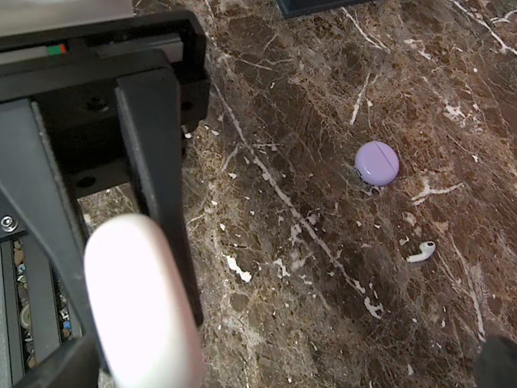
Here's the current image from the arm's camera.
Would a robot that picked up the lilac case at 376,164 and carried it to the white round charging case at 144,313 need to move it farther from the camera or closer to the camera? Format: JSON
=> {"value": "closer"}
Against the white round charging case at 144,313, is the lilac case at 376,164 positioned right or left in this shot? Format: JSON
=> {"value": "right"}
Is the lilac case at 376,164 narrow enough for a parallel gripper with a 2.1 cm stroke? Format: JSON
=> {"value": false}
